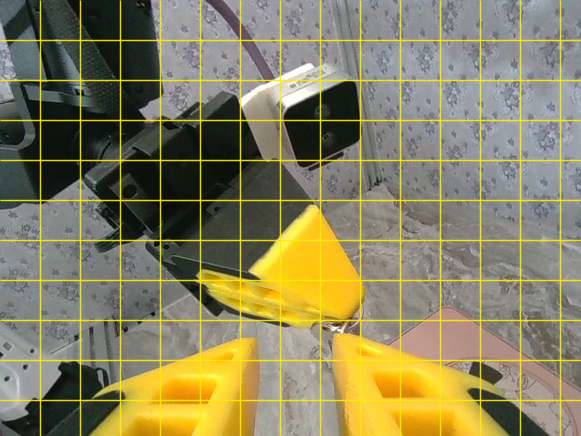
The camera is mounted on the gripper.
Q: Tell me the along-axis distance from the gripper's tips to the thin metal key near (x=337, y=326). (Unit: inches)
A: 1.2 inches.
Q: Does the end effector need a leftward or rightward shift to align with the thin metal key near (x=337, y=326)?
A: Right.
